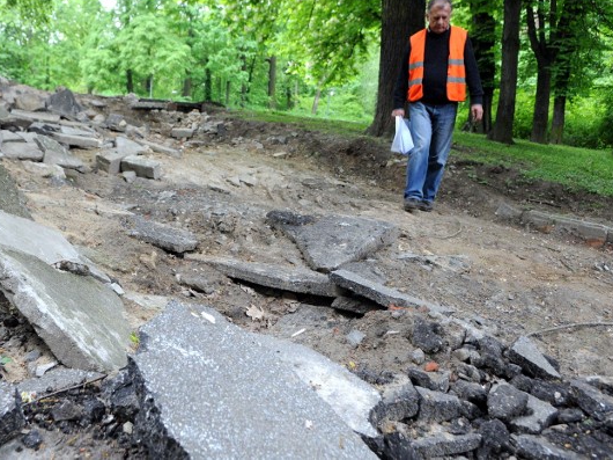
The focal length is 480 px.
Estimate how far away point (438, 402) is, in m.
2.08
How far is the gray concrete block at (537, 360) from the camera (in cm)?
243.9
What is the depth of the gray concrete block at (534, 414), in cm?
202.7
